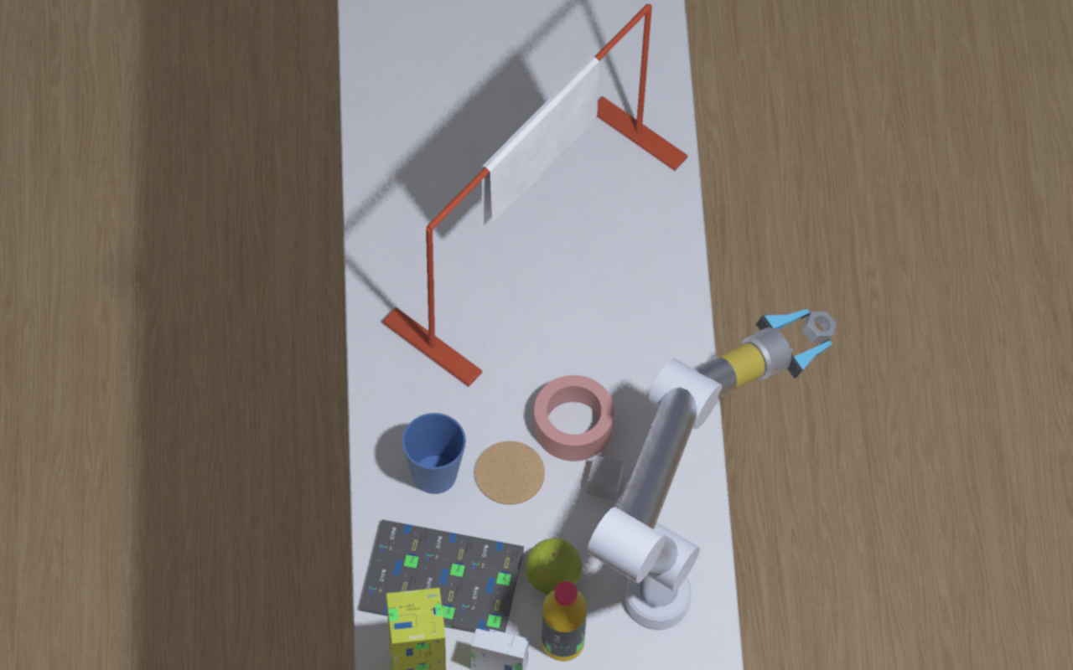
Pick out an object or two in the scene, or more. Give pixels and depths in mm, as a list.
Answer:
- cup (434, 450): 4566 mm

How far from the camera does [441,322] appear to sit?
15.369ft

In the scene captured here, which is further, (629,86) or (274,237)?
(274,237)

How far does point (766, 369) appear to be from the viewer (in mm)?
4419

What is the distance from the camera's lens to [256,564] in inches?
218.00

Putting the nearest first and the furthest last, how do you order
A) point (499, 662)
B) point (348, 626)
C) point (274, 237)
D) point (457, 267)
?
1. point (499, 662)
2. point (457, 267)
3. point (348, 626)
4. point (274, 237)

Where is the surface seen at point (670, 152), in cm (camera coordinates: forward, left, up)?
(481.6, -19.6, 26.8)

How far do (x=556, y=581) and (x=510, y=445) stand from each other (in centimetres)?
24.7

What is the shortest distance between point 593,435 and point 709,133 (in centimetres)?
152.9

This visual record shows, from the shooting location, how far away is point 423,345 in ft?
15.26

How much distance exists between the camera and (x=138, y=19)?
239.07 inches

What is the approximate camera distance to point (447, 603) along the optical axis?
175.62 inches

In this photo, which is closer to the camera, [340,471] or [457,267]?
[457,267]

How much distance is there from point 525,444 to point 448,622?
29.4 cm

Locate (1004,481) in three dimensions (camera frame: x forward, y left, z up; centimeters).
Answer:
(563.5, -80.2, -25.2)

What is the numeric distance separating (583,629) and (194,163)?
1831mm

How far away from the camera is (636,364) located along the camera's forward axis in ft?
15.27

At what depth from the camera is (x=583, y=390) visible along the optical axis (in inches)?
180.68
